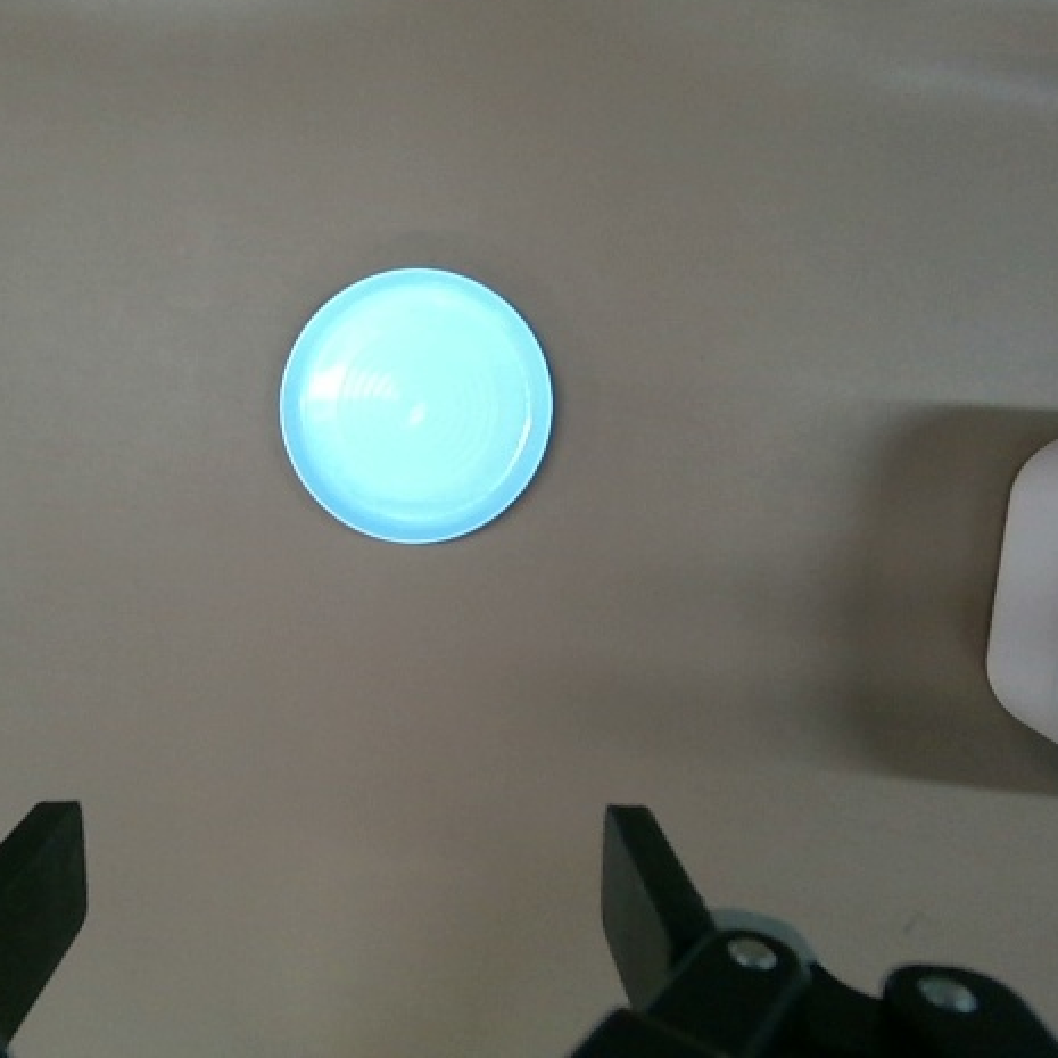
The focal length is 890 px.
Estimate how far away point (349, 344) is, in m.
0.613
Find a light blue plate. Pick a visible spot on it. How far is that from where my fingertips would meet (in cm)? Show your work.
Where the fingertips would meet: at (343, 855), depth ≈ 16.4 cm
Light blue plate: at (415, 392), depth ≈ 61.2 cm
Ahead = object depth − fingertip depth = 61.2 − 16.4 = 44.8 cm
Right of the fingertips ≈ 2.2 cm
Down from the fingertips ≈ -15.2 cm
Straight-line distance = √(ahead² + right² + down²) = √(44.8² + 2.2² + (-15.2)²) = 47.4 cm
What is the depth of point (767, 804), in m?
0.616
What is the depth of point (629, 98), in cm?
59.2
